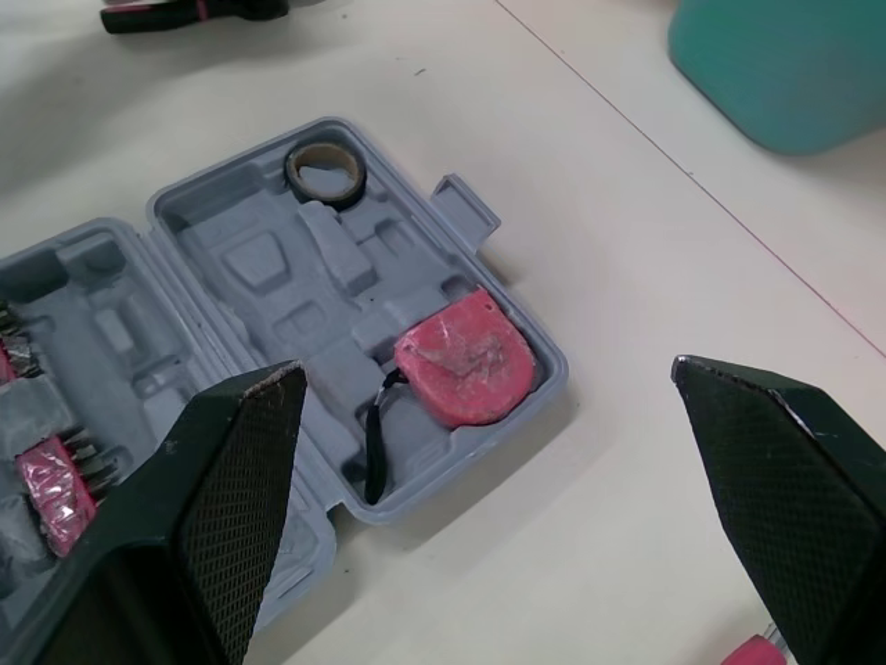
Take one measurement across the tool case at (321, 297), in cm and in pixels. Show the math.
Real size ≈ 21.0 cm
Edge pixels: (110, 461), (466, 186)
Size in the image = sqrt((466 - 110)^2 + (461 - 186)^2) = 450 px
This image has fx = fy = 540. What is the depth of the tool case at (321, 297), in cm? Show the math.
Distance from the camera = focal length * real size / size in the image = 540 * 21.0 / 450 = 25.2 cm
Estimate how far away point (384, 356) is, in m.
0.262
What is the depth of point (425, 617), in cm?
21.6
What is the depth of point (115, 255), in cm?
26.1
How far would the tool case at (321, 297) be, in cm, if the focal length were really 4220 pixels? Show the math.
Distance from the camera = focal length * real size / size in the image = 4220 * 21.0 / 450 = 196.9 cm
